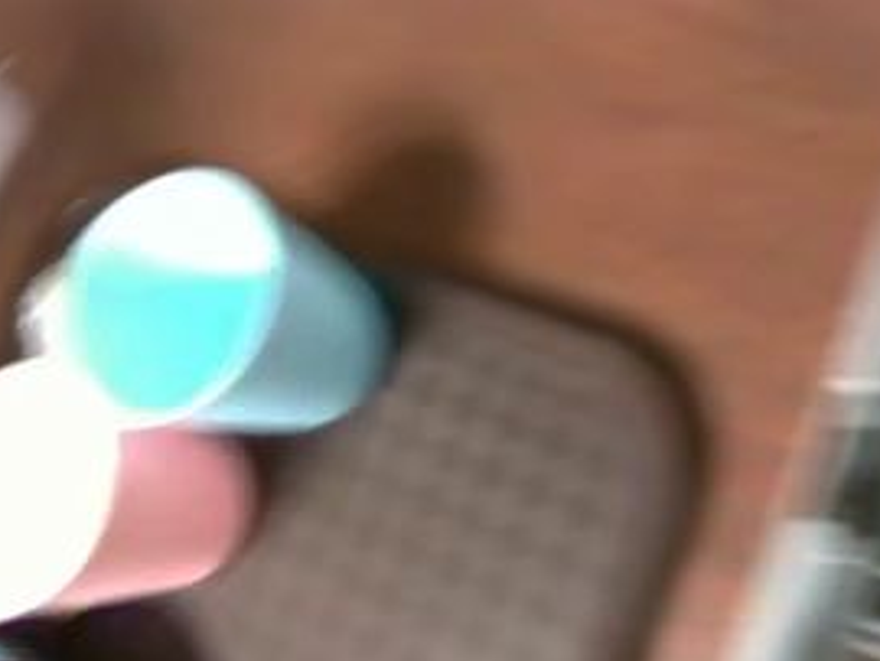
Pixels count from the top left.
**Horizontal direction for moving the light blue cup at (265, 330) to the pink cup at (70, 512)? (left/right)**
left

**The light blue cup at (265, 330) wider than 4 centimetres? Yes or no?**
Yes

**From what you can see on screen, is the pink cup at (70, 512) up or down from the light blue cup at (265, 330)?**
down

